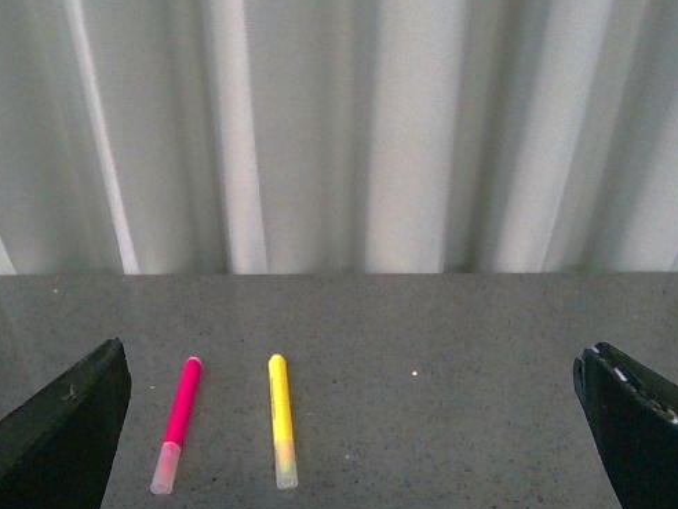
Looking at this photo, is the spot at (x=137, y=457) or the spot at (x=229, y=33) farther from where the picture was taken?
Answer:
The spot at (x=229, y=33)
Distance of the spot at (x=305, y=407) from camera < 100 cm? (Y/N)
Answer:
Y
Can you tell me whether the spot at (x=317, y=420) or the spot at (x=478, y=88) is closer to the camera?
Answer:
The spot at (x=317, y=420)
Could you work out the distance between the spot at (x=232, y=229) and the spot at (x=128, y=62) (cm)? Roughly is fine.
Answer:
Approx. 21 cm
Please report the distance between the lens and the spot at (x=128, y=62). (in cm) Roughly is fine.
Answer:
Approx. 53 cm
